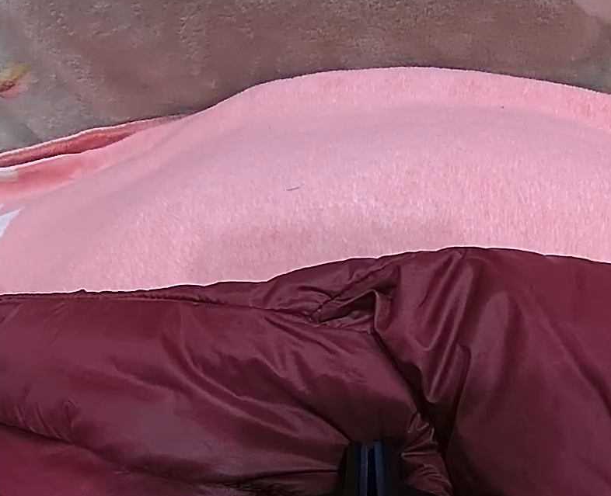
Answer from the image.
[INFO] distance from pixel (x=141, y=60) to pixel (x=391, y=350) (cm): 23.2
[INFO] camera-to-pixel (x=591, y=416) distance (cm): 8.4
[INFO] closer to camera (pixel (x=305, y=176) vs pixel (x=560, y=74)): pixel (x=305, y=176)
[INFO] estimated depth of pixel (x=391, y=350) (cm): 11.1
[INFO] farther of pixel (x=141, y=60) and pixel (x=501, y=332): pixel (x=141, y=60)
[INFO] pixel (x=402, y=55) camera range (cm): 23.4
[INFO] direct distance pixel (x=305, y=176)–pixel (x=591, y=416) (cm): 13.4
